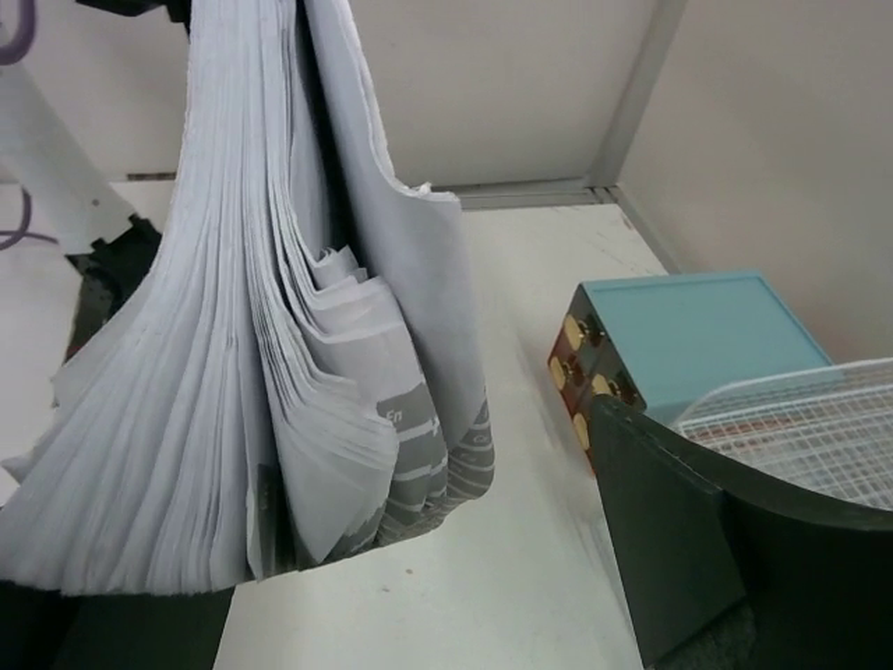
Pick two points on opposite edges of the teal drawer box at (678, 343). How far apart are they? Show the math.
Actual span ≈ 27.4 cm
Edges: (550, 366), (800, 322)
Span in the image = √((800 - 550)² + (366 - 322)²) = 254 px
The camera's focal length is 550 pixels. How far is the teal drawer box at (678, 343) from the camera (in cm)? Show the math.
Distance from the camera = focal length · actual span / span in the image = 550 · 27.4 / 254 = 59.3 cm
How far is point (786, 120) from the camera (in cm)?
66.0
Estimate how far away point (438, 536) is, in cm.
54.0
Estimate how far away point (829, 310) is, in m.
0.633
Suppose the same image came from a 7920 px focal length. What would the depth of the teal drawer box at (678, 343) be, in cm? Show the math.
Distance from the camera = focal length · actual span / span in the image = 7920 · 27.4 / 254 = 854.4 cm
